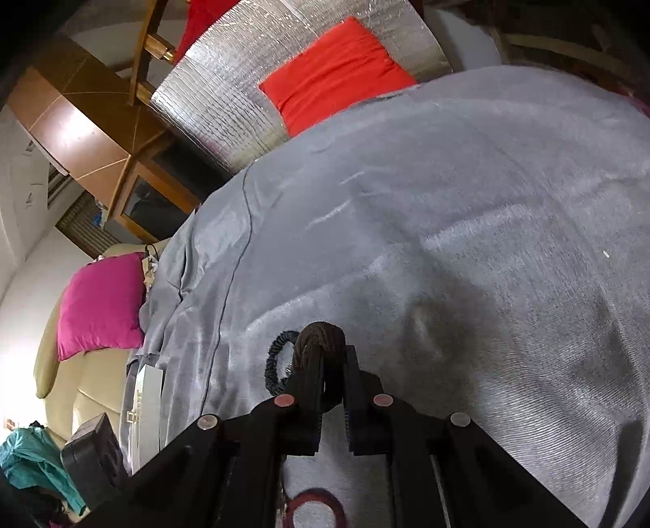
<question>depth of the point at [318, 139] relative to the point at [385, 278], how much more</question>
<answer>Around 32.0 cm</answer>
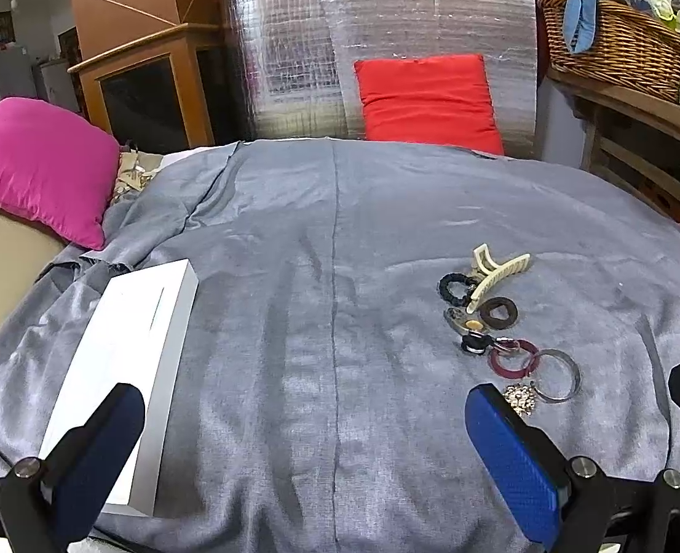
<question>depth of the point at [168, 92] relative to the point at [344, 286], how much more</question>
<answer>Around 42.7 cm</answer>
